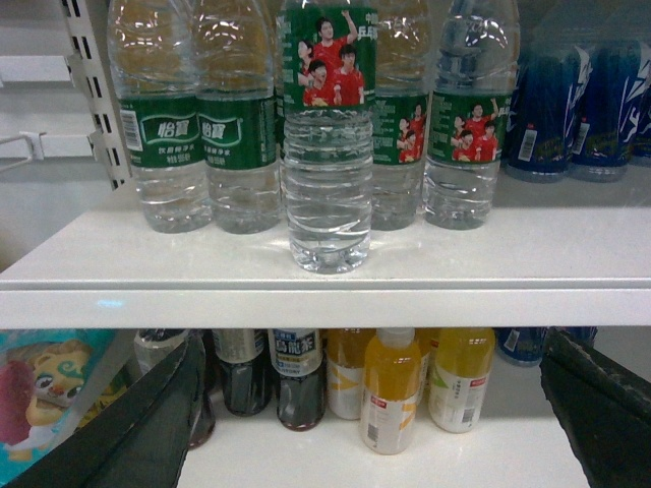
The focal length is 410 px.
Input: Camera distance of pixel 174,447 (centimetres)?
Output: Its depth is about 8.3 cm.
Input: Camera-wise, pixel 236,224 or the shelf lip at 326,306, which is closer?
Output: The shelf lip at 326,306 is closer to the camera.
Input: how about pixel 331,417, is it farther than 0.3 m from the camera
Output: yes
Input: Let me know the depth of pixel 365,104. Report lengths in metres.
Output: 0.247 m or so.
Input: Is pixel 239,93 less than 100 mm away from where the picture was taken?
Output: no
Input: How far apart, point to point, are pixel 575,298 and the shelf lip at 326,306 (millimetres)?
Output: I'd say 181 mm.
